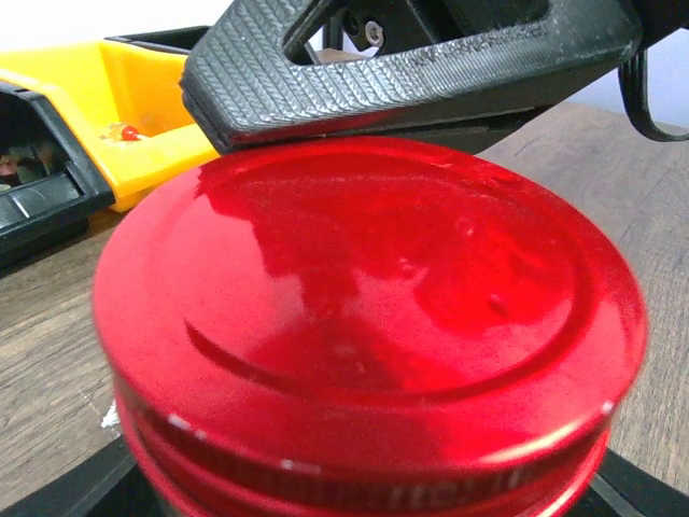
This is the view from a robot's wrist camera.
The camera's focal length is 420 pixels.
tool tip to the red lid	5.3 cm
finger alignment to the yellow bin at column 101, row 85	left by 23.3 cm / up by 5.7 cm
fingertips to the yellow bin along approach axis	35.3 cm
